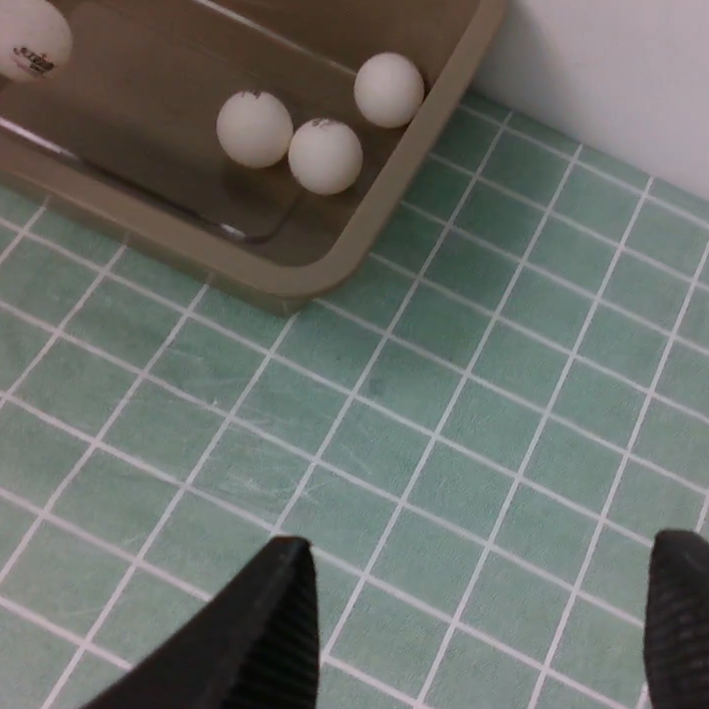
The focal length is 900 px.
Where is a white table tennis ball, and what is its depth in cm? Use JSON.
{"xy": [388, 88], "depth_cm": 49.7}
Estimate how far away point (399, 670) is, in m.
0.415
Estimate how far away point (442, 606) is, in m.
0.429
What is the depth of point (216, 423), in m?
0.444
